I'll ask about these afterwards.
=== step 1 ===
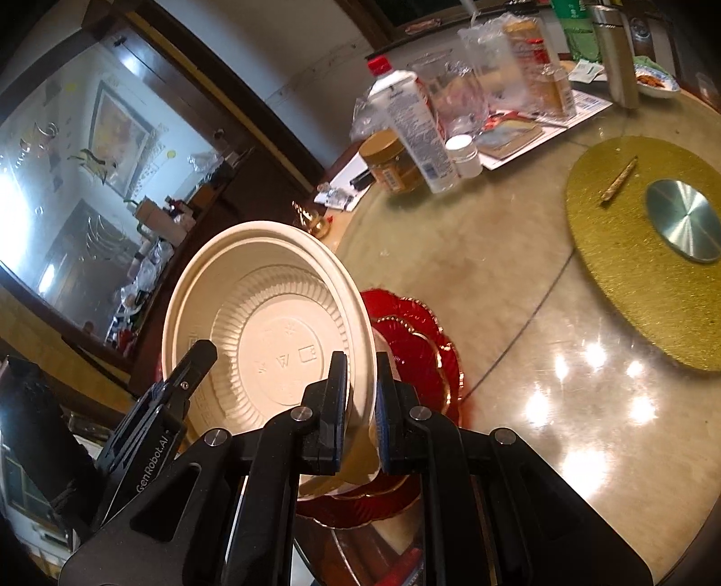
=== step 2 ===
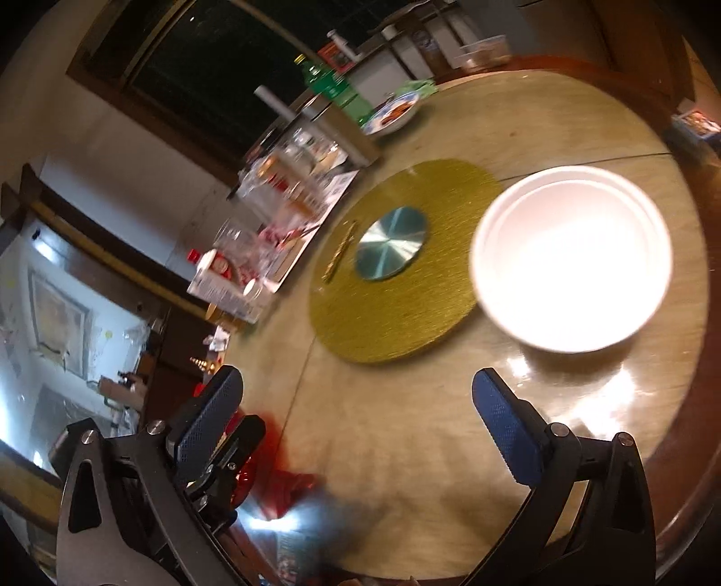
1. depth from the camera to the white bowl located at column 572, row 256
0.171 m.
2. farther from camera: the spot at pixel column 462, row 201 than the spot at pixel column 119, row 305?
Nope.
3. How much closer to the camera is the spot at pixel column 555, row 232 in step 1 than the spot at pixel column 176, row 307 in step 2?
1.228 m.
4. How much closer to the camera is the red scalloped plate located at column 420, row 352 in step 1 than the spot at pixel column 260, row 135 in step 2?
1.232 m.
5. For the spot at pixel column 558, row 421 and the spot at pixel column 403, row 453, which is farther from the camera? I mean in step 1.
The spot at pixel column 558, row 421.
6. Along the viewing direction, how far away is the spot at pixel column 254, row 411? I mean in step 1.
0.161 m.
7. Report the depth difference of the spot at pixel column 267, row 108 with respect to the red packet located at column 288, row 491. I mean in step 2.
1.041 m.
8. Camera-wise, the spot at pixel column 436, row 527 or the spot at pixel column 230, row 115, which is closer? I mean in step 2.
The spot at pixel column 436, row 527.
